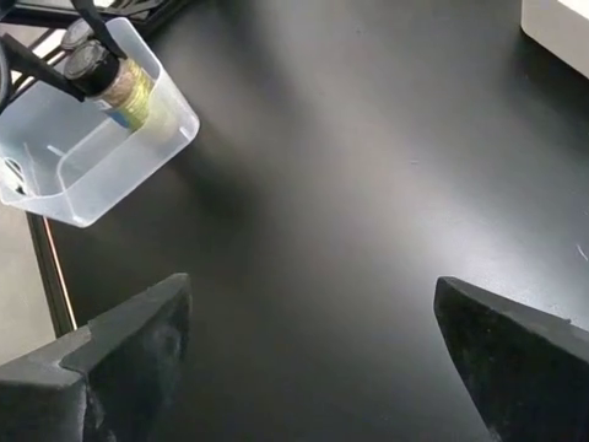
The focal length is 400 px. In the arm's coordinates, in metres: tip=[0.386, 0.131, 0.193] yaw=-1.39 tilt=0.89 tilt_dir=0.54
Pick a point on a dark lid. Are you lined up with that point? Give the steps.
Dark lid: pixel (92, 66)
Spot straight below the gripper: (408, 366)
Offset right in the image ≈ -0.205 m
Offset up in the image ≈ 0.230 m
Image right, in the arm's axes = (cos(yaw), sin(yaw)) = (cos(-1.39), sin(-1.39)) = (0.180, -0.984)
Image up, in the arm's axes = (-sin(yaw), cos(yaw)) = (0.984, 0.180)
Move = offset right × image right + offset up × image up = -0.205 × (0.180, -0.984) + 0.230 × (0.984, 0.180) = (0.189, 0.243) m
Goal = tip + move = (0.386, 0.131) + (0.189, 0.243) = (0.575, 0.374) m
Length of the move = √(0.189² + 0.243²) = 0.308 m
Lined up (within 0.02 m)? 0.308 ≥ 0.02, so no
